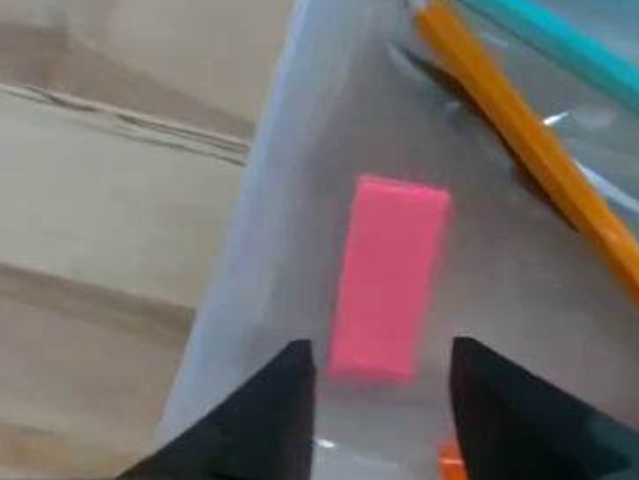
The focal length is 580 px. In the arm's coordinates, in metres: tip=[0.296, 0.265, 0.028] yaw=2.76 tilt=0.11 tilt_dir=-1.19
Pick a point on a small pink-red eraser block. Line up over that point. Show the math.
Small pink-red eraser block: at (398, 225)
Going straight down, the gripper lands at: (389, 323)
Gap right in the picture: about 0.001 m
Gap up in the picture: about 0.022 m
Picture right, in the arm's axes = (cos(yaw), sin(yaw)) = (cos(2.76), sin(2.76)) = (-0.928, 0.372)
Picture up, in the arm's axes = (-sin(yaw), cos(yaw)) = (-0.372, -0.928)
Move = gap right * picture right + gap up * picture up = 0.001 * (-0.928, 0.372) + 0.022 * (-0.372, -0.928) = (-0.009, -0.020) m
New position = tip + move = (0.296, 0.265) + (-0.009, -0.020) = (0.287, 0.245) m
Distance to move = sqrt((-0.009)^2 + (-0.020)^2) = 0.022 m
Lined up to begin with (within 0.02 m)? 0.022 >= 0.02, so no
